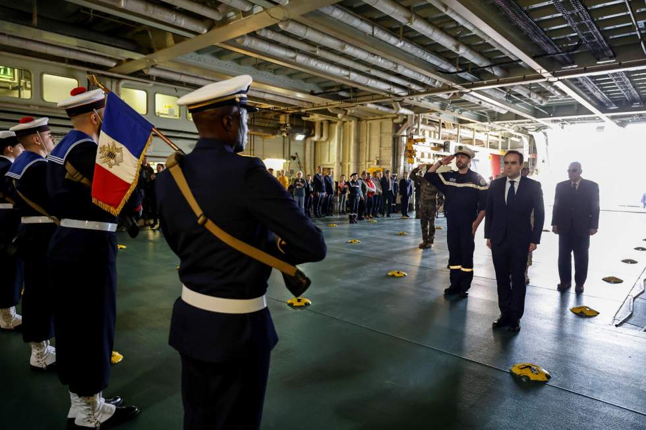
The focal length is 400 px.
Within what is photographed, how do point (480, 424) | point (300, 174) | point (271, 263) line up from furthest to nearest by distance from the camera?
point (300, 174) → point (480, 424) → point (271, 263)

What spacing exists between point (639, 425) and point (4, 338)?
5.34 meters

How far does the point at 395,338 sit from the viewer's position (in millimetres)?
4066

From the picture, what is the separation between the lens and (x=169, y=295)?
5.32m

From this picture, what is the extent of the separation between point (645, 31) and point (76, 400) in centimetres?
1153

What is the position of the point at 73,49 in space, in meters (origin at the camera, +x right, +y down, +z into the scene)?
(-6.02, -3.99, 9.60)

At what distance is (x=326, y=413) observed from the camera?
2.73m

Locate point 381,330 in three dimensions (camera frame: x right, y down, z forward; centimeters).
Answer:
(63, 124, 426)

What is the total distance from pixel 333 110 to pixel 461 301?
1319 centimetres

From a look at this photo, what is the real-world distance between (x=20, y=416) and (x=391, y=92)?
12.4 m

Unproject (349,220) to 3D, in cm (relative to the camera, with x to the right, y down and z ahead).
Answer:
(99, 20, 1520)

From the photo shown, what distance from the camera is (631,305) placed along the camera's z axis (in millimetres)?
5336

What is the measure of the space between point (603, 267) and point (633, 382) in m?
5.46

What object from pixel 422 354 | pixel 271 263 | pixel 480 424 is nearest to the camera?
pixel 271 263

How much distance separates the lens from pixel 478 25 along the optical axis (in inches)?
291

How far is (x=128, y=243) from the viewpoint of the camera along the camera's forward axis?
29.7ft

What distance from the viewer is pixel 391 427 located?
8.51ft

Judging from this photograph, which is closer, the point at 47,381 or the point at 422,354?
the point at 47,381

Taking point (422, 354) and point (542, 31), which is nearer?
point (422, 354)

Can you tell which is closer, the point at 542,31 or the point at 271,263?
the point at 271,263

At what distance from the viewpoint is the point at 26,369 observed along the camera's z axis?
3.26 meters

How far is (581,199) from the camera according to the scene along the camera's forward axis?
5906 millimetres

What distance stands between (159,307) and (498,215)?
4.14 metres
